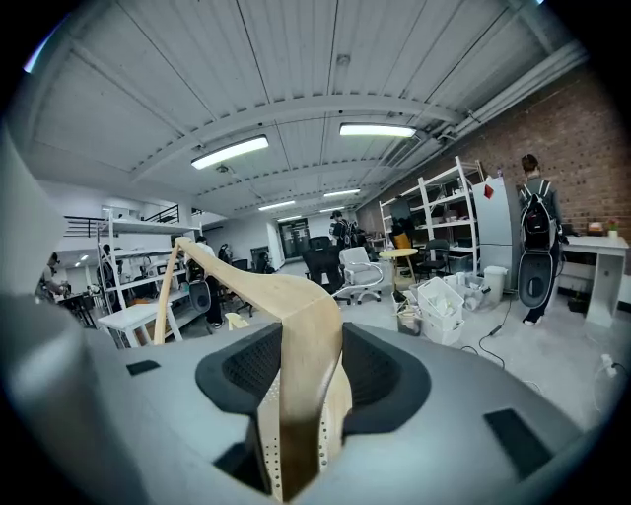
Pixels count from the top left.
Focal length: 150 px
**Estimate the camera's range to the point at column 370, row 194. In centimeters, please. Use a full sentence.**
Measured from the camera, the point at column 370, row 194 is 506.5cm away.

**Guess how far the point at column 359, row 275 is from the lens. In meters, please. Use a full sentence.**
From where the picture was taken, the point at column 359, row 275 is about 2.391m away.

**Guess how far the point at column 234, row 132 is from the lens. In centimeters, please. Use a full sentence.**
The z-distance from the camera to the point at column 234, row 132 is 172.9cm.

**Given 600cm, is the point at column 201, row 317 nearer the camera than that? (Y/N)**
Y

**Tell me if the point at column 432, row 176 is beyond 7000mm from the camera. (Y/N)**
N

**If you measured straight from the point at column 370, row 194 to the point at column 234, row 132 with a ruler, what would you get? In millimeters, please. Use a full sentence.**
The Euclidean distance from the point at column 370, row 194 to the point at column 234, row 132 measures 4661mm.

